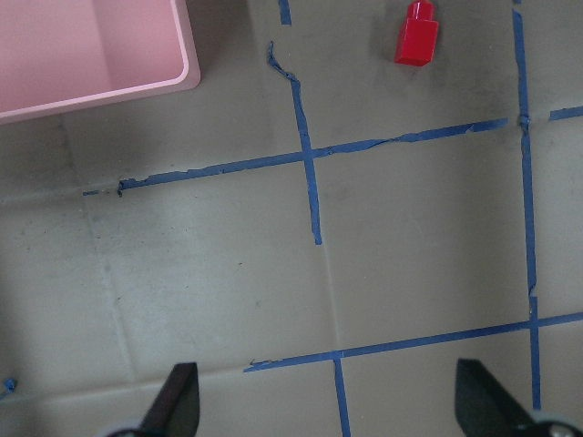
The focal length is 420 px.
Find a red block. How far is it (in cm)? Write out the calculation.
Pixel: (417, 36)
Opposite edges: (401, 29), (437, 36)
Apparent span = sqrt((437 - 401)^2 + (36 - 29)^2) = 37 px
Real span ≈ 3.5 cm
Depth = focal length * real span / apparent span = 420 * 3.5 / 37 = 39.7 cm
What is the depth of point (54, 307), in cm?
49.1
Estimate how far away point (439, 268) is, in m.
0.488
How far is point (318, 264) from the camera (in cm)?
48.5
